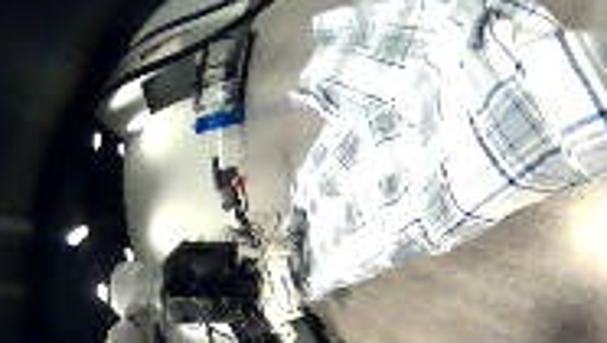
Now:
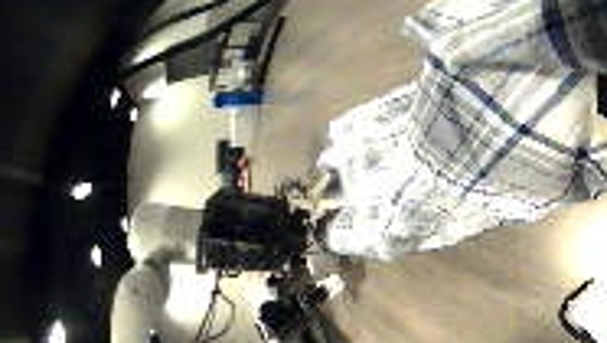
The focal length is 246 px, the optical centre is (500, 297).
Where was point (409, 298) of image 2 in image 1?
[408, 322]
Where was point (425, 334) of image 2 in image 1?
out of view
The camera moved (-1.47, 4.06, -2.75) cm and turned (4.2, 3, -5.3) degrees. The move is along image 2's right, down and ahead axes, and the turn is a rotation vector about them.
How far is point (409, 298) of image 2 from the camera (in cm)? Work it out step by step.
Match in image 1: (408, 322)
Lens distortion: small
Corrected for the turn = (408, 322) rotated by (-4.2, -3, 5.3) degrees = (389, 332)
Parallax in y = 332 - 298 = 34 px
Pixels from centre = 332 - 297 = 35 px
Depth = (focal length * move down - pixels from centre * move ahead) / parallax = (246 * 4.06 - 35 * (-2.75)) / 34 = (998.76 - (-96.25)) / 34 = 1095.01 / 34 = 32.2 cm
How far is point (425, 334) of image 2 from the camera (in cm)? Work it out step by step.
Match in image 1: out of view, so can't triangulate
Depth by eye ≈ 32.7 cm
